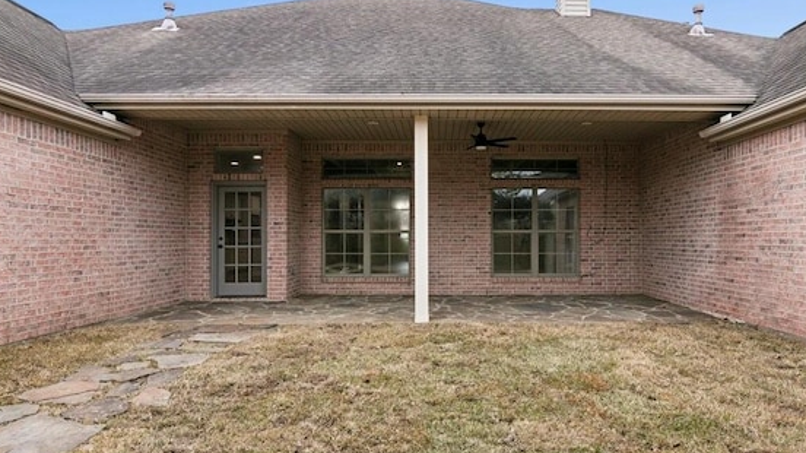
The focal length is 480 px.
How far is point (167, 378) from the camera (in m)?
4.05
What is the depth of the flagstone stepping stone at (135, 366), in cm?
440.2
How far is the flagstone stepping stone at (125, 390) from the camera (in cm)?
376.0
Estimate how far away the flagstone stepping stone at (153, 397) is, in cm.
354.3
